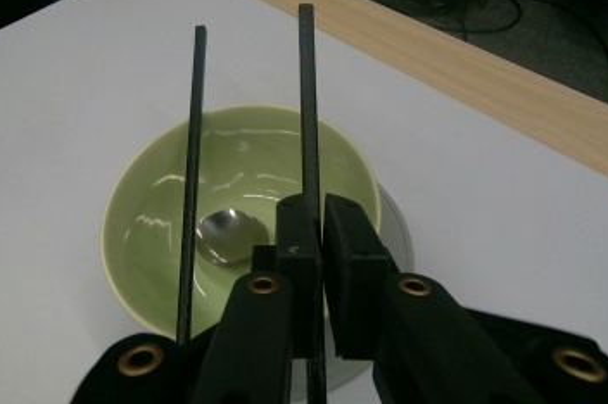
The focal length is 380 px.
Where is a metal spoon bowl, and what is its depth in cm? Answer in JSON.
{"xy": [228, 237], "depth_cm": 21.1}
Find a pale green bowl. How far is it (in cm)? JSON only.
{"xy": [135, 214], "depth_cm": 18.4}
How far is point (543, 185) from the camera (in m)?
0.24
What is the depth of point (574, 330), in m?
0.19
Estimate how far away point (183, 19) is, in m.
0.37
